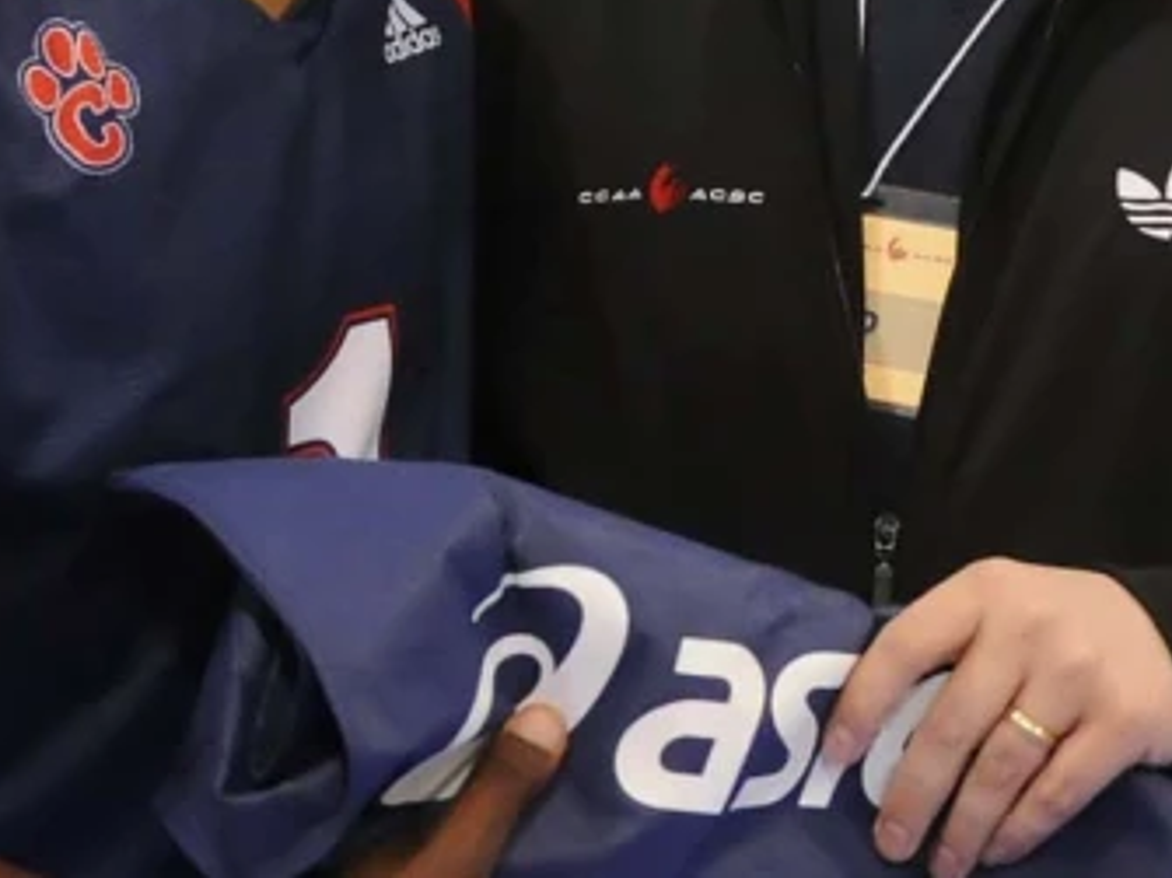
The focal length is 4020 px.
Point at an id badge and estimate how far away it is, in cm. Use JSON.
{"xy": [904, 292], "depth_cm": 167.3}
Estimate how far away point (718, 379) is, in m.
1.686
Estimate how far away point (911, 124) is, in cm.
169.4
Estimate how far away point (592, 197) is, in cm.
172.6
